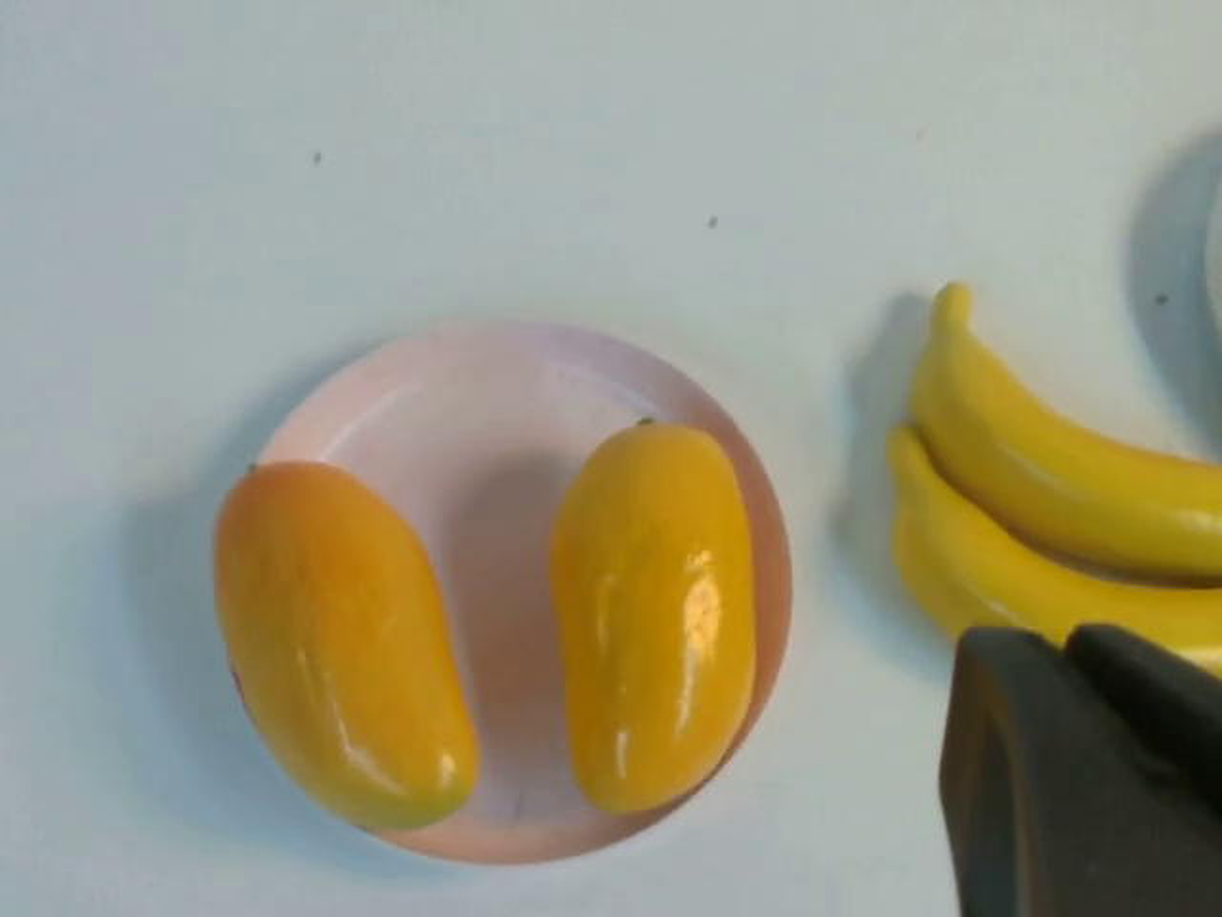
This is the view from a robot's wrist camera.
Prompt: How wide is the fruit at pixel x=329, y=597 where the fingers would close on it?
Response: 6.3 cm.

